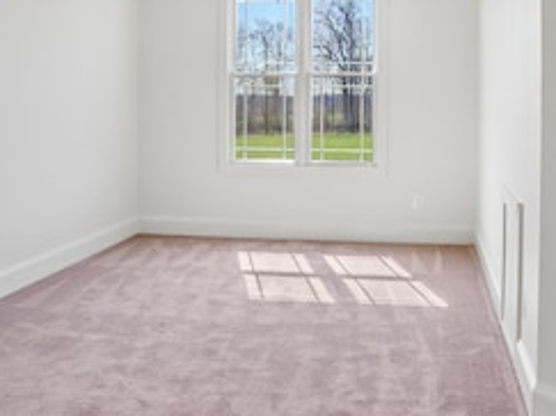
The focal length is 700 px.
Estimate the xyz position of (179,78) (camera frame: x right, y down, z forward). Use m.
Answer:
(-0.95, -1.29, 6.91)

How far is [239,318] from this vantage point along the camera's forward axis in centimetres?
453

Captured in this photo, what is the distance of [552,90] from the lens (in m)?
2.73

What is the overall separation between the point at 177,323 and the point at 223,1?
137 inches

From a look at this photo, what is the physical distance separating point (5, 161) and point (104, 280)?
1142 mm

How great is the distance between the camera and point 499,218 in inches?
177

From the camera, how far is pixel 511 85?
3.85 metres

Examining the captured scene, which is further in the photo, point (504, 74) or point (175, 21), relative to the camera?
point (175, 21)

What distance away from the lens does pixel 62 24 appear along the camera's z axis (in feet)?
18.3

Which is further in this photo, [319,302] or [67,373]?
[319,302]

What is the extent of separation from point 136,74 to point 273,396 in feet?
14.4

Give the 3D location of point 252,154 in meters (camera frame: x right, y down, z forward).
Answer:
(-0.23, -0.55, 6.92)

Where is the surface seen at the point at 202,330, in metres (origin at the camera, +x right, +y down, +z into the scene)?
(-0.42, 0.69, 4.34)

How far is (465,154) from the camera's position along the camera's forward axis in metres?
6.40

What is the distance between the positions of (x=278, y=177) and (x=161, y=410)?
3771 millimetres

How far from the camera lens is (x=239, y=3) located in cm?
672

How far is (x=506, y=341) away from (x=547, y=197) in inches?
54.1

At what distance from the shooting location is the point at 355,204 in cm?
671

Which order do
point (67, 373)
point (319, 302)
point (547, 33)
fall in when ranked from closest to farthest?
point (547, 33) → point (67, 373) → point (319, 302)

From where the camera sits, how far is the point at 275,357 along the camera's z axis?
12.8 ft

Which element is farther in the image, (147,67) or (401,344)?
(147,67)

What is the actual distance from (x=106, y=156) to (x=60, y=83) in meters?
1.01

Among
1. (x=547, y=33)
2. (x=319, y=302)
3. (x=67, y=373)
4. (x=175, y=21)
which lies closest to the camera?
(x=547, y=33)
